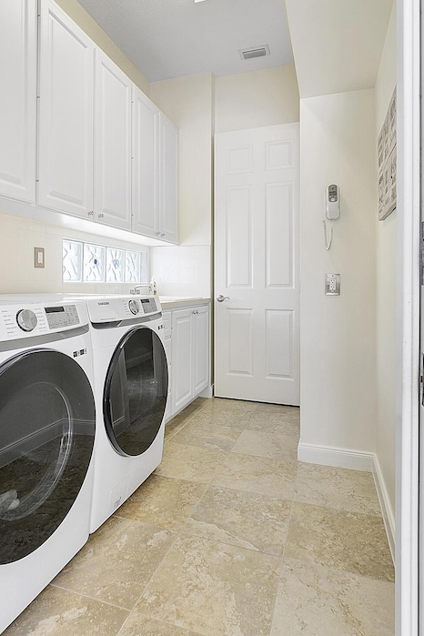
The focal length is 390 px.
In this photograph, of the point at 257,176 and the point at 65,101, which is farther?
the point at 257,176

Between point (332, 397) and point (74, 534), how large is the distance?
1563mm

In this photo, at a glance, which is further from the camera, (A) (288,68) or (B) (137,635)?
(A) (288,68)

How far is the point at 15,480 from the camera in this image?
1078 mm

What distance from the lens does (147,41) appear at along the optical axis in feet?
10.1

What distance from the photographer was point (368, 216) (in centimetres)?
222

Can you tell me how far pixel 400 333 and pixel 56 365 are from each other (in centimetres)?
102

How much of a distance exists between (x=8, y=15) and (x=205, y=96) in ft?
7.68

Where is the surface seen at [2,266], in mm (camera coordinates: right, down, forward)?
(-1089, -272, 1939)

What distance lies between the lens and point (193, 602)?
1282 mm

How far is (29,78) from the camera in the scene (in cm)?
168

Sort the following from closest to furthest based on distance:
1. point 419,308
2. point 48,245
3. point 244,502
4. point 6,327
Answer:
1. point 419,308
2. point 6,327
3. point 244,502
4. point 48,245

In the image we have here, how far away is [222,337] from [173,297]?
23.0 inches

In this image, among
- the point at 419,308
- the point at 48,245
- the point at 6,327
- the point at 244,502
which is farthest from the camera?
the point at 48,245

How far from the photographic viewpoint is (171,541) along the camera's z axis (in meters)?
1.58

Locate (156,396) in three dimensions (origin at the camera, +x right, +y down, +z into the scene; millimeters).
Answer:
(-282, 389, 1960)

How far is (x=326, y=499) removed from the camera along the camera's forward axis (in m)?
1.97

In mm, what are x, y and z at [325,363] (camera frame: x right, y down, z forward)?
(657, 261, 2357)

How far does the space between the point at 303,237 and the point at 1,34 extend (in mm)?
1781

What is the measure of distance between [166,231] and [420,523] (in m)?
3.08

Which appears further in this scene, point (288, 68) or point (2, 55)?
point (288, 68)

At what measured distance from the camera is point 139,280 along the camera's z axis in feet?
11.9

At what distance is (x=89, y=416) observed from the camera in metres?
1.39
